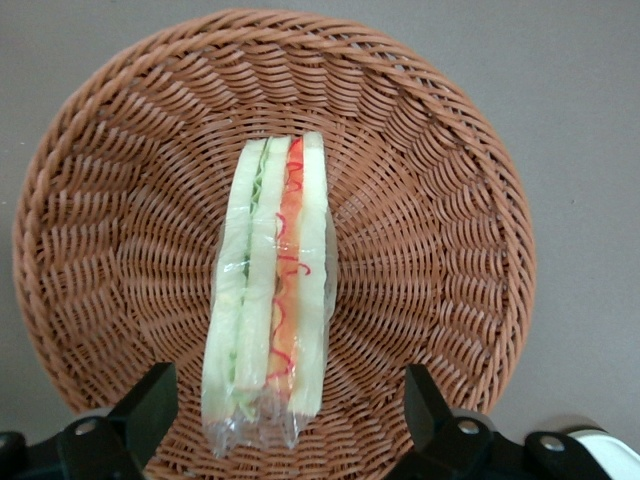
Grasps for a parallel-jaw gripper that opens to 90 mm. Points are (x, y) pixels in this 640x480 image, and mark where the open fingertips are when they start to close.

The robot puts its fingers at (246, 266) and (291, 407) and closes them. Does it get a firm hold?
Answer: No

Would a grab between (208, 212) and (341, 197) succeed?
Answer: Yes

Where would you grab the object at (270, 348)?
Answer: [[191, 304], [350, 299]]

